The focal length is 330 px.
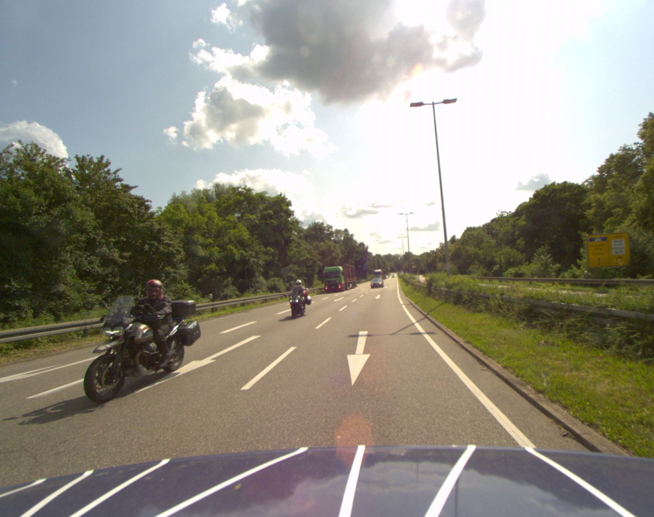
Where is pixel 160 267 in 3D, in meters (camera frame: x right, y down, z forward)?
(-9.99, 0.65, 21.25)

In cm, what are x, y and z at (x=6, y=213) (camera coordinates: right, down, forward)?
(-1070, -144, 1244)

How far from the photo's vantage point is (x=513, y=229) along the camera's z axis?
7199cm

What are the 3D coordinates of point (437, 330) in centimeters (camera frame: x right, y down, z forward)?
(328, 212, 920)

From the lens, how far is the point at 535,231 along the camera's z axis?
55302mm

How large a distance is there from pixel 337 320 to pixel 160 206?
77.6ft

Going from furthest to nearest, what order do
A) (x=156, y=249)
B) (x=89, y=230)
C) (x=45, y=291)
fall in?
(x=156, y=249) > (x=89, y=230) > (x=45, y=291)

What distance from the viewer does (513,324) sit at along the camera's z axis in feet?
25.1

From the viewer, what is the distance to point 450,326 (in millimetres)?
8744

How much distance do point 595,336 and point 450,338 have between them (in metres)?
3.29

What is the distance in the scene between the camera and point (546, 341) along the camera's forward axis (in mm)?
6105

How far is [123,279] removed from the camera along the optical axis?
700 inches

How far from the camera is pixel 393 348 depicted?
24.3ft

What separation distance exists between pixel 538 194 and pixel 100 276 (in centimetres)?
6893

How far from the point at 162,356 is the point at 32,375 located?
4521mm

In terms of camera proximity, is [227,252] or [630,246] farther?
[227,252]

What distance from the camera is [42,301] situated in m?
13.8

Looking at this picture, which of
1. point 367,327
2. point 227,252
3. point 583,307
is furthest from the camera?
point 227,252

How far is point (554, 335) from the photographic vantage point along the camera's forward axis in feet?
19.9

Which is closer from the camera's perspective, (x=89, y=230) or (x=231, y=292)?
(x=89, y=230)

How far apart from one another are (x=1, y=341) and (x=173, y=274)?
1349cm

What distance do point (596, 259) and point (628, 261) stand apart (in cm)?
201

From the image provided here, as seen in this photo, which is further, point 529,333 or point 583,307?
point 529,333
